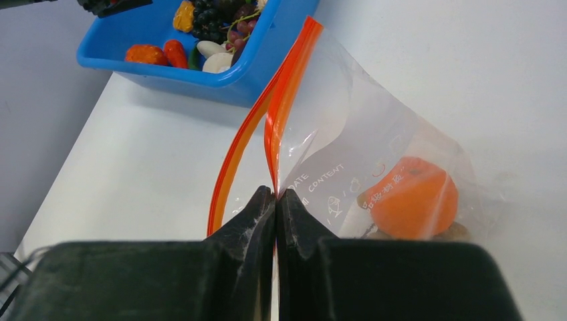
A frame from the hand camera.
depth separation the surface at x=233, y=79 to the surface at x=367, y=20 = 11 cm.
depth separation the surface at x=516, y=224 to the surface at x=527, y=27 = 6 cm.
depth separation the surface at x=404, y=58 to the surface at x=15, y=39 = 17 cm.
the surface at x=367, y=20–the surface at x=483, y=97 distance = 20 cm.
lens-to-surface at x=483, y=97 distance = 33 cm.
